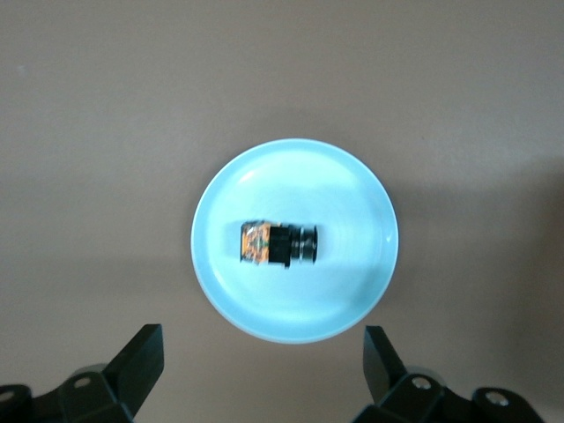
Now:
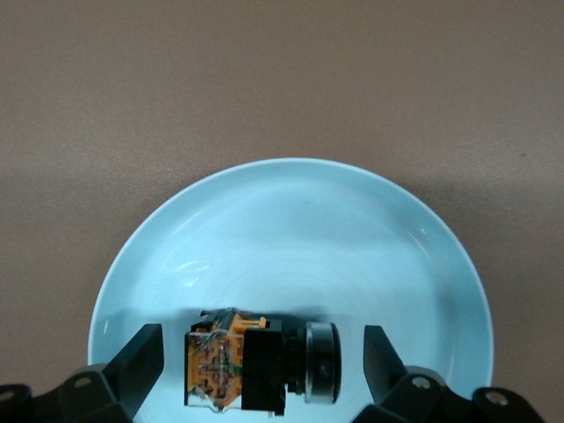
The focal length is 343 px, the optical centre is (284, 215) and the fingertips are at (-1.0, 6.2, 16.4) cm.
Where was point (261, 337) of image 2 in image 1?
[278, 230]
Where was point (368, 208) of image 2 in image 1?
[335, 166]
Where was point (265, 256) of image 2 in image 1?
[280, 191]
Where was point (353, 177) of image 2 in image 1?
[327, 149]
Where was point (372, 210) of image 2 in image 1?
[337, 167]
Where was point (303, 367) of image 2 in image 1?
[298, 244]
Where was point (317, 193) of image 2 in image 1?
[308, 158]
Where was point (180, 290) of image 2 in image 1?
[235, 209]
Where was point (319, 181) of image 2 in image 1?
[309, 152]
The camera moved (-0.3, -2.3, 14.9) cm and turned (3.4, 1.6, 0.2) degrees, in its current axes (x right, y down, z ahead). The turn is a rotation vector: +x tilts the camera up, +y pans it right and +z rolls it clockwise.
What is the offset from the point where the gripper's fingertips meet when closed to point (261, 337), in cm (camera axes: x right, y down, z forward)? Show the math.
In image 1: (278, 230)
Lens distortion: small
Corrected for the turn = (278, 230) rotated by (-3.4, -1.6, -0.2) degrees = (268, 251)
Disparity in y = 251 − 337 = -86 px
Pixels from centre = 251 − 215 = 36 px
Depth = (focal length × move down − pixels from centre × move ahead) ÷ disparity = (343 × (-2.3) − 36 × 14.9) ÷ (-86) = (-788.9 − 536.4) ÷ (-86) = -1325.3 ÷ (-86) = 15.4 cm
Right of the camera = (x − centre x) × depth ÷ focal length = (261 − 284) × 15.4 ÷ 343 = -1.0 cm
Down from the camera = (y − centre y) × depth ÷ focal length = (337 − 215) × 15.4 ÷ 343 = 5.5 cm
Offset = (right, down, depth) − fingertips = (-1.0, 5.5, 15.4) − (-1.0, 6.2, 16.4) = (0.0, -0.7, -1.0) cm
Between the fingers? yes
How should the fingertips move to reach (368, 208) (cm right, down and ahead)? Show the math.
In image 1: (335, 166)
Lens distortion: small
Corrected for the turn = (335, 166) rotated by (-3.4, -1.6, -0.2) degrees = (325, 187)
Disparity in x = 325 − 368 = -43 px
Pixels from centre = 325 − 284 = 41 px
Depth = (focal length × move right − pixels from centre × move ahead) ÷ disparity = (343 × (-0.3) − 41 × 14.9) ÷ (-43) = (-102.9 − 610.9) ÷ (-43) = -713.8 ÷ (-43) = 16.6 cm
Right of the camera = (x − centre x) × depth ÷ focal length = (368 − 284) × 16.6 ÷ 343 = 4.1 cm
Down from the camera = (y − centre y) × depth ÷ focal length = (208 − 215) × 16.6 ÷ 343 = -0.3 cm
Offset = (right, down, depth) − fingertips = (4.1, -0.3, 16.6) − (-1.0, 6.2, 16.4) = (5.1, -6.5, 0.2) cm
Between the fingers? no
